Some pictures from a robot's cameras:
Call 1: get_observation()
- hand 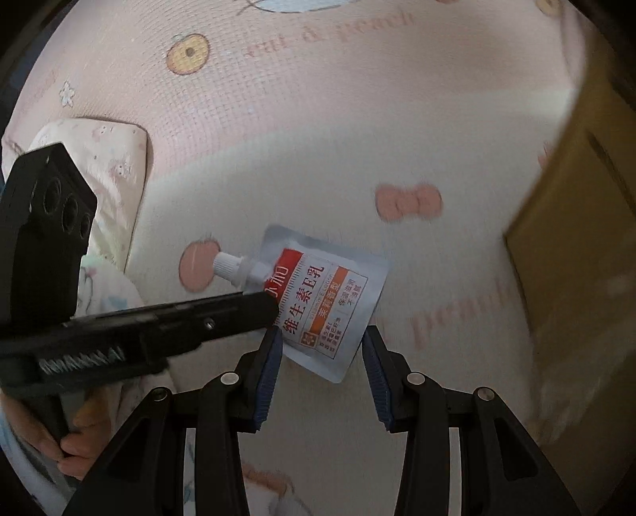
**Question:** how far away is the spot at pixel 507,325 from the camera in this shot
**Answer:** The spot at pixel 507,325 sits about 12.1 cm away.

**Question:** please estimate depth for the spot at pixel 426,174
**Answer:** I'd estimate 17.0 cm.

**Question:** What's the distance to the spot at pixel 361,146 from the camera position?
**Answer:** About 19.2 cm from the camera.

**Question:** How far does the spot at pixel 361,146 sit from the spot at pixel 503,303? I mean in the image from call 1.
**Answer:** Around 16.7 cm.

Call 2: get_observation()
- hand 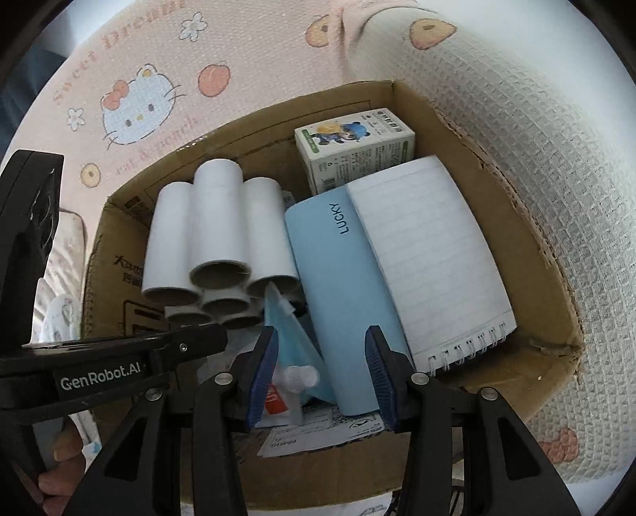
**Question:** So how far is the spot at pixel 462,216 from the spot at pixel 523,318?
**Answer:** Close to 7.5 cm.

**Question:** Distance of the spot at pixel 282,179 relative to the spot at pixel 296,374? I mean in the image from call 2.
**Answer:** Straight line: 16.8 cm.

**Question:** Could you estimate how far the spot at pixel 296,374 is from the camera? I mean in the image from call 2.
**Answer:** Approximately 16.0 cm.

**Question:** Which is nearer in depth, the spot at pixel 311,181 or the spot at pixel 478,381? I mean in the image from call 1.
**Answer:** The nearer one is the spot at pixel 478,381.

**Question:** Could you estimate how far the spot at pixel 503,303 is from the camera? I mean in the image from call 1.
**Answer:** Maybe 12.7 cm.

